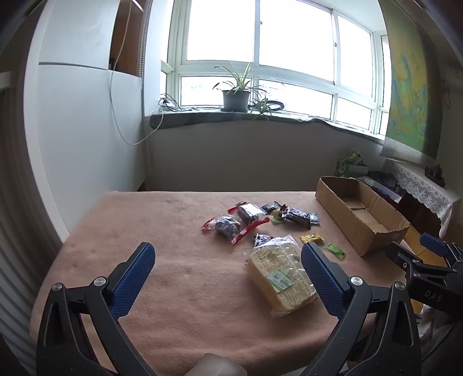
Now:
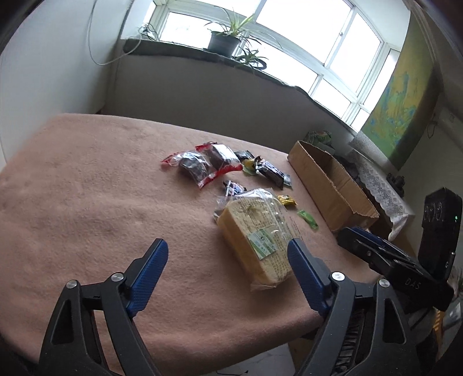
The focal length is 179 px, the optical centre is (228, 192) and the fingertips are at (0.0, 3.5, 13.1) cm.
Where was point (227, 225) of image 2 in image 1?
[251, 270]
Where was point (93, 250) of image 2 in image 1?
[153, 295]
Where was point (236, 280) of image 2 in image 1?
[262, 310]
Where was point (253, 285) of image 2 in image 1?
[271, 313]
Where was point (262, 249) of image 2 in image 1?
[279, 285]
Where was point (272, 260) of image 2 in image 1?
[288, 292]
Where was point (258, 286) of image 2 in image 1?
[276, 314]
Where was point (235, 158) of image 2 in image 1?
[261, 212]
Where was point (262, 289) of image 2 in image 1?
[280, 315]
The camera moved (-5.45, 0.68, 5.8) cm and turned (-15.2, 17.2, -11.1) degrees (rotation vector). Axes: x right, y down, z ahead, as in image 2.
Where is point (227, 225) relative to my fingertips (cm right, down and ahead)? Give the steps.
Match in image 1: (251, 270)
Lens distortion: small
Without the rotation = (251, 270) rotated by (15.2, -17.2, 11.1) degrees = (187, 217)
Disparity in x = 187 - 227 = -40 px
Pixels from centre = 187 - 228 = -41 px
Depth = (focal length · move right - pixels from centre · move ahead) / disparity = (179 · (-5.45) - (-41) · 5.8) / (-40) = (-975.55 - (-237.8)) / (-40) = -737.75 / (-40) = 18.4 cm
Right of the camera = (x - centre x) · depth / focal length = (227 - 228) · 18.4 / 179 = -0.1 cm
Down from the camera = (y - centre y) · depth / focal length = (225 - 192) · 18.4 / 179 = 3.4 cm
Offset = (right, down, depth) - fingertips = (-0.1, 3.4, 18.4) - (0.0, 3.5, 13.1) = (-0.1, -0.1, 5.3) cm
Would closing now pinch that exact spot? no
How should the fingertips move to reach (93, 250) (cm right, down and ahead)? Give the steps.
Match in image 1: (153, 295)
Lens distortion: too large to triangulate
Estimated depth ≈ 13.2 cm
Right of the camera ≈ -13.3 cm
Down from the camera ≈ 5.8 cm
Offset = (right, down, depth) - fingertips = (-13.3, 5.8, 13.2) - (0.0, 3.5, 13.1) = (-13.3, 2.3, 0.1) cm
Would closing now pinch that exact spot? no
